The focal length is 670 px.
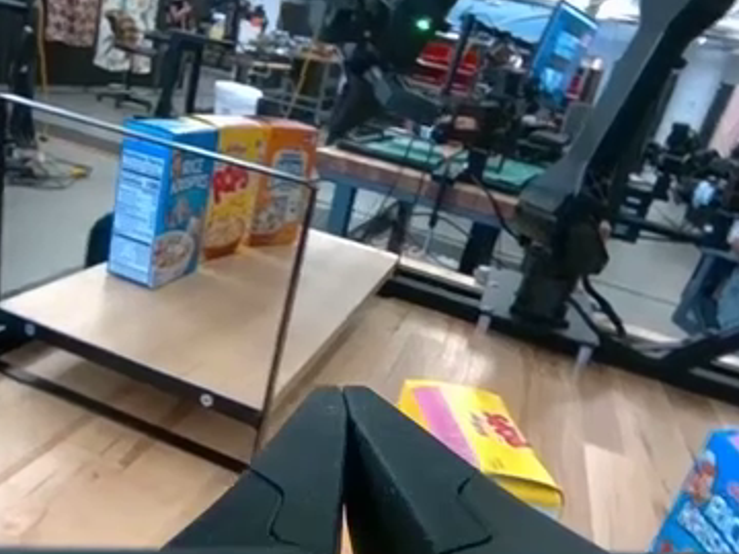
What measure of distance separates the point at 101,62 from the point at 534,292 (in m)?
3.704

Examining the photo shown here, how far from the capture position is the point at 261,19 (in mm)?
3936

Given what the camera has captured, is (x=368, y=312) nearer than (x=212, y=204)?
No

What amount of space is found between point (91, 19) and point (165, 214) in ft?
12.232

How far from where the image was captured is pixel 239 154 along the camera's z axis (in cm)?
57.2

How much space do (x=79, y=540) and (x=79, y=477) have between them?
0.049 meters

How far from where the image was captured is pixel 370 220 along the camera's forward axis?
2.201m

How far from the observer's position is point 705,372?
2.374 ft

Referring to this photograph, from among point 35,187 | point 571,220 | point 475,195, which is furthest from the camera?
point 35,187

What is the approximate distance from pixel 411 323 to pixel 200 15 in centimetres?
363.3

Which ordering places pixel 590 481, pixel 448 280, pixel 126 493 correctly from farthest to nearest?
pixel 448 280 → pixel 590 481 → pixel 126 493

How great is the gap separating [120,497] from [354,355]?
28.3 centimetres

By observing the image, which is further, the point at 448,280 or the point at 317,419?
the point at 448,280

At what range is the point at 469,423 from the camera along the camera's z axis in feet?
0.826

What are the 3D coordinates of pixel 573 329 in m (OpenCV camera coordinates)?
(0.214, 0.057, 0.739)

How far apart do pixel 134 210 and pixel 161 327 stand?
98mm

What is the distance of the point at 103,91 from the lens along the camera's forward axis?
150.31 inches

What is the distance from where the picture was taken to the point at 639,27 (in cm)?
69.8

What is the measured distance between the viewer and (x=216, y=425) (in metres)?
0.422

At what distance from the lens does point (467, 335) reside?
706mm

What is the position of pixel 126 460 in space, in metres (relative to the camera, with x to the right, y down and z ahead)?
(-0.140, 0.106, 0.365)

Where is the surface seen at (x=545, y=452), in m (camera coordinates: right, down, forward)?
(0.129, 0.132, 0.512)

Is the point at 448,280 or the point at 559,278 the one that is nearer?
the point at 559,278
